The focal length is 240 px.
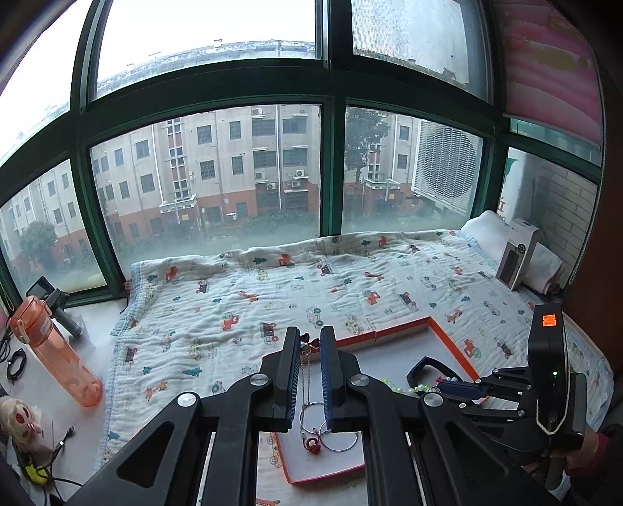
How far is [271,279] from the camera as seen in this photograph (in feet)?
1.73

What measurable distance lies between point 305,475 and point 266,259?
46.1cm

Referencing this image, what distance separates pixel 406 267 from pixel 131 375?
2.119 feet

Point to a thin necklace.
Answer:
(305, 373)

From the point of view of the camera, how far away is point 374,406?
0.07m

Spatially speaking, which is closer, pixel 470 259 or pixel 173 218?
pixel 173 218

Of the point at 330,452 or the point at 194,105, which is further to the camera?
the point at 194,105

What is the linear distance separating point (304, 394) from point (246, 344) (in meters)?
0.14

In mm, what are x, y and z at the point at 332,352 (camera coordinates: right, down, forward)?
(9, 35, 97)

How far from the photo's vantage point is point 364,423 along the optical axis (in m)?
0.07

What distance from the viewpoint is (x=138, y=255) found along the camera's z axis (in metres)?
0.50

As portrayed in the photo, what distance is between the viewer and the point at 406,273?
0.56 m

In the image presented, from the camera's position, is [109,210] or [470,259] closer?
[109,210]

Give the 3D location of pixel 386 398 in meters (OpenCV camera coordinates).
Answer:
(0.025, 0.043, 0.070)

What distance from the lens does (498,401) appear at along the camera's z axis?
0.25m

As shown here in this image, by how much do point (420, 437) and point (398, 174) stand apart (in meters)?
0.67

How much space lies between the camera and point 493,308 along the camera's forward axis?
1.427 ft

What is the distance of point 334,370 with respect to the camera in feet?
0.28
